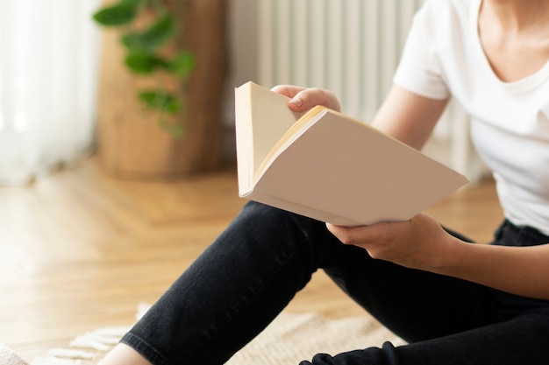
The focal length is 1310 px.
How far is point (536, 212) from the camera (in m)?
1.463
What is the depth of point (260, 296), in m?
1.364
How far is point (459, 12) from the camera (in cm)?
152.1
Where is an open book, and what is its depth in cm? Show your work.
Pixel: (330, 164)
Edge pixels: (237, 135), (444, 196)
Size in pixels = sqrt((444 - 237)**2 + (196 - 135)**2) = 216 px
Physical size ~ 19.6 cm
Depth = focal length * physical size / size in pixels = 1310 * 19.6 / 216 = 118.9 cm
